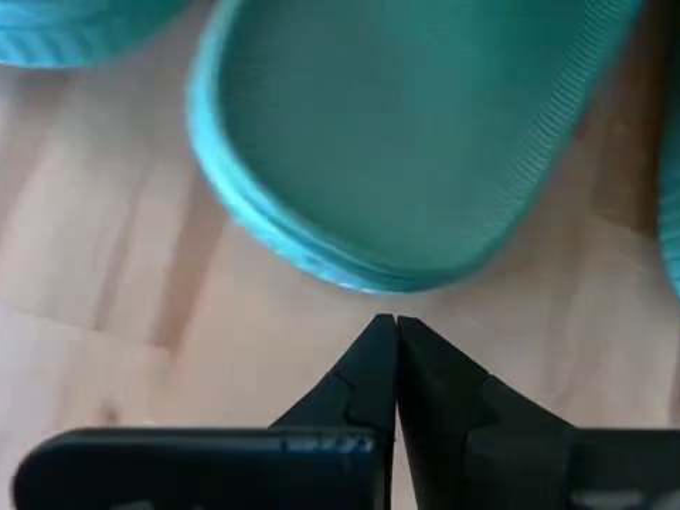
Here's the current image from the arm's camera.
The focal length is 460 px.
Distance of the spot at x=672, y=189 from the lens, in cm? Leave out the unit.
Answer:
11.7
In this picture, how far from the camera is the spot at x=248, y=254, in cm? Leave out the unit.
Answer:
11.0
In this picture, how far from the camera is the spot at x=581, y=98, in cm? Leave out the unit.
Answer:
10.3
